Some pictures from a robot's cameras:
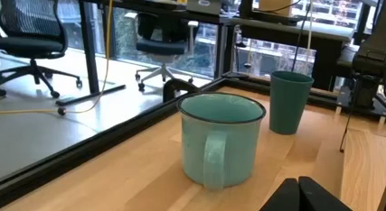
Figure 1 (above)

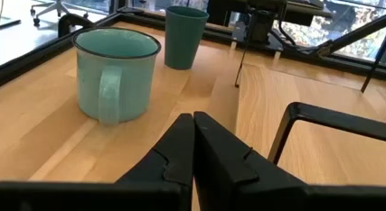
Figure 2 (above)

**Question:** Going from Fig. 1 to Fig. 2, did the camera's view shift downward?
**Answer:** Yes

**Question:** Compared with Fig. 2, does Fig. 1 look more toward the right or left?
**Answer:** Left

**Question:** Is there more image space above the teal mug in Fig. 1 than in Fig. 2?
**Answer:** Yes

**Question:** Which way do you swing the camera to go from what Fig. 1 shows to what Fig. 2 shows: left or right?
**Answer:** Right

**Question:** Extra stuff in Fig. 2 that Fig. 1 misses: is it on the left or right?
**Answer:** Right

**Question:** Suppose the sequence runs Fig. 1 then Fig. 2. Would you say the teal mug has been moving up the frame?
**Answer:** Yes

